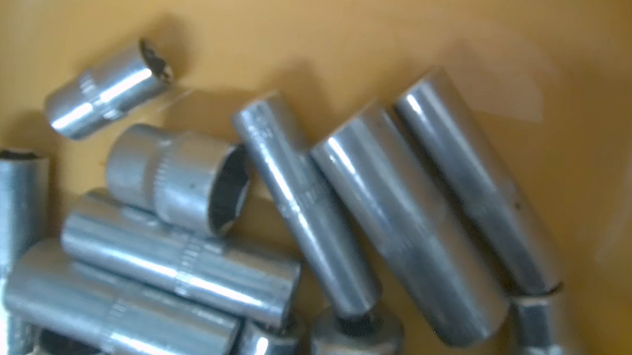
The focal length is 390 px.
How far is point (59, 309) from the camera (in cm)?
8.1
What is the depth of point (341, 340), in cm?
7.9
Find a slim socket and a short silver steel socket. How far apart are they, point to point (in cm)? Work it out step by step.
Slim socket: at (243, 280), depth ≈ 7.9 cm
Short silver steel socket: at (120, 83), depth ≈ 7.6 cm
Offset in the image plane ≈ 4.3 cm
Depth offset = 7.9 - 7.6 = 0.3 cm
Straight-line distance = √(offset in the image plane² + depth offset²) = √(4.3² + 0.3²) = 4.3 cm
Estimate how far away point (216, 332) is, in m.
0.081
